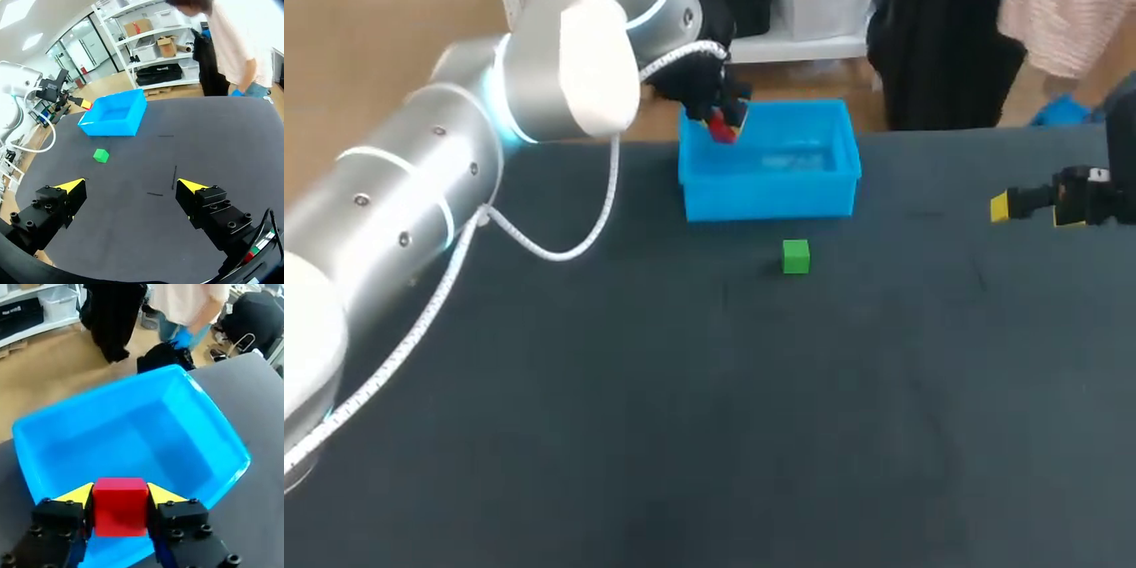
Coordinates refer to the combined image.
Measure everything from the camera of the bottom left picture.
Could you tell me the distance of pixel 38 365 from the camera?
1.131 metres

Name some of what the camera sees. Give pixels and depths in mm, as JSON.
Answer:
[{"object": "red cube", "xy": [120, 510], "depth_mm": 97}]

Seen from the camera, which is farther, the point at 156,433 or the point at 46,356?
the point at 46,356

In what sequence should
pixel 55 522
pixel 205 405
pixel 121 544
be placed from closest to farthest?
pixel 55 522
pixel 121 544
pixel 205 405

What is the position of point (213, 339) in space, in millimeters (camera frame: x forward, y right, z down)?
(1904, 913, -1045)

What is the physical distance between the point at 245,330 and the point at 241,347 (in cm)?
17.6

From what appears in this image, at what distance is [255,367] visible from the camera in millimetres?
453

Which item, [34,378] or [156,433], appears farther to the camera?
[34,378]

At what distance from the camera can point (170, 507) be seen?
82mm

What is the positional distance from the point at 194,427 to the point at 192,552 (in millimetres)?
213

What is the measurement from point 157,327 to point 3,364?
1.492m

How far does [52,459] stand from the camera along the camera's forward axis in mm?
197

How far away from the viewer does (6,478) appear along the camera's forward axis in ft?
0.588

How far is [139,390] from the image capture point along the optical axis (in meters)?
0.225

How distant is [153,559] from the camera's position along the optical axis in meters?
0.178

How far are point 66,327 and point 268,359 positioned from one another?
2.193m

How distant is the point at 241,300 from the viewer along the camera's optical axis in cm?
112.9

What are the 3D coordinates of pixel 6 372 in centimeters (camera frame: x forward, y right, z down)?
(103.6, -102.3, -40.6)
